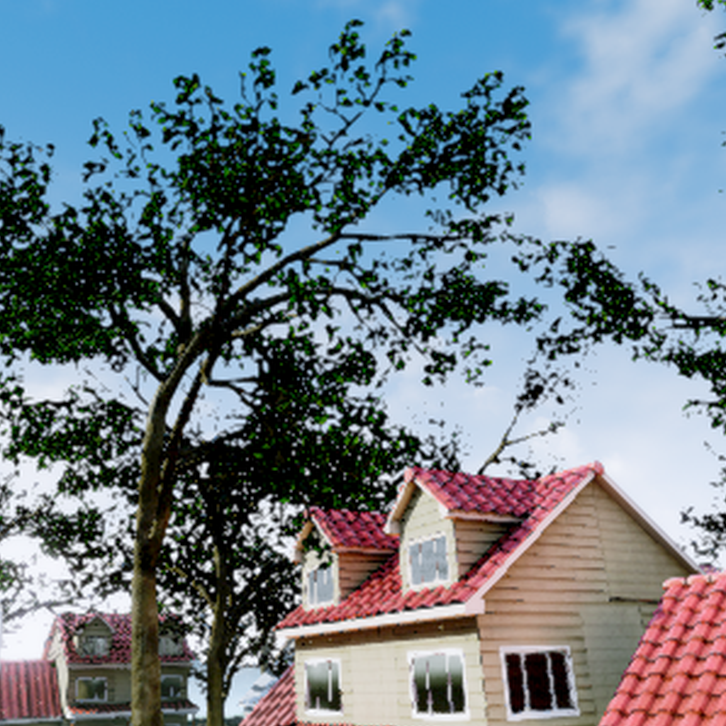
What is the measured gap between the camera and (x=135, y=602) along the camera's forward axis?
92.4 feet

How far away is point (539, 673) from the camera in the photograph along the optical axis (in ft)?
54.8

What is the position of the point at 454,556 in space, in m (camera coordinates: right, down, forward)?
(1.93, 4.21, 17.13)

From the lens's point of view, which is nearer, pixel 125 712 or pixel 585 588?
pixel 585 588

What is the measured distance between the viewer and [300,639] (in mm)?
22186

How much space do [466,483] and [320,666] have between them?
6914 mm

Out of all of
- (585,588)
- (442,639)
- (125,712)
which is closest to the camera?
(442,639)

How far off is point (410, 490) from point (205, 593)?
74.8 ft

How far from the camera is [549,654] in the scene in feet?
55.9

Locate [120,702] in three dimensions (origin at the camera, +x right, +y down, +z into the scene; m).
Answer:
(-15.81, 21.95, 50.12)

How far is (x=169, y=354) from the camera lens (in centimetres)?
4139

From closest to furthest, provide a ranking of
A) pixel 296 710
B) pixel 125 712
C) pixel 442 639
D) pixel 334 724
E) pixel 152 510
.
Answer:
pixel 442 639, pixel 334 724, pixel 296 710, pixel 152 510, pixel 125 712

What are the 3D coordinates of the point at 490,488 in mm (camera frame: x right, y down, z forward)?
(3031, 3042, 19090)

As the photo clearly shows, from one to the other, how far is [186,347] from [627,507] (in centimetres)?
2059

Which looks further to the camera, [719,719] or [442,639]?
[442,639]

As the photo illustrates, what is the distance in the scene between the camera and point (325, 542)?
795 inches

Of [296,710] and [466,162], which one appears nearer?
[296,710]

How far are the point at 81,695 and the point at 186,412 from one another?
31.1 meters

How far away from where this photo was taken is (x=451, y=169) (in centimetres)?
3456

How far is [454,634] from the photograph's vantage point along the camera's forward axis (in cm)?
1675

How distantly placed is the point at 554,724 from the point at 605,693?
174 centimetres

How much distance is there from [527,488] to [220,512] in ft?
71.2

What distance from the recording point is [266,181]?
68.4ft
